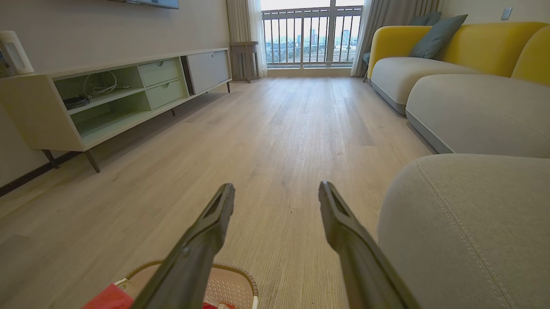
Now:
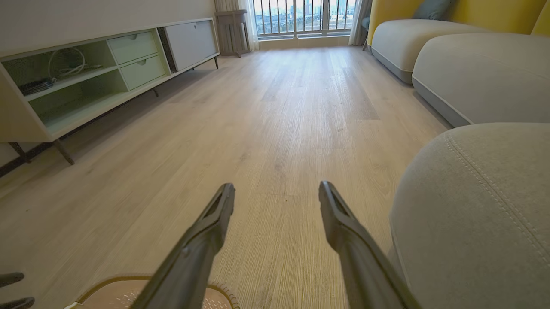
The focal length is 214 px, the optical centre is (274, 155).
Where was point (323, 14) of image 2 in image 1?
[328, 47]
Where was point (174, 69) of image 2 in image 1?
[192, 92]
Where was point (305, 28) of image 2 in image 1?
[310, 59]
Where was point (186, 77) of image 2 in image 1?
[200, 99]
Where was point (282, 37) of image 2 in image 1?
[290, 66]
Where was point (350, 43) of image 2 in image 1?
[352, 75]
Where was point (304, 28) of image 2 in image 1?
[310, 59]
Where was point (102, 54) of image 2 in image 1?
[132, 77]
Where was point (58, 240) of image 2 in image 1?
[89, 237]
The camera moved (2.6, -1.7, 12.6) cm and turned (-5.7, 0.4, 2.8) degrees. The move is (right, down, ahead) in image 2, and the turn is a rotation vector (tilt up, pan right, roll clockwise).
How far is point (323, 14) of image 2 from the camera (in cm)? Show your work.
In image 1: (328, 47)
Lens distortion: small
Without the rotation = (328, 47) rotated by (5.7, -0.4, -2.8) degrees = (323, 16)
Disparity in y = 16 - 14 = 2 px, too small to triangulate
Depth ≈ 361.7 cm
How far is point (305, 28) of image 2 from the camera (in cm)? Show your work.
In image 1: (310, 59)
Lens distortion: small
Without the rotation = (310, 59) rotated by (5.7, -0.4, -2.8) degrees = (305, 31)
Disparity in y = 31 - 28 = 3 px, too small to triangulate
Depth ≈ 374.8 cm
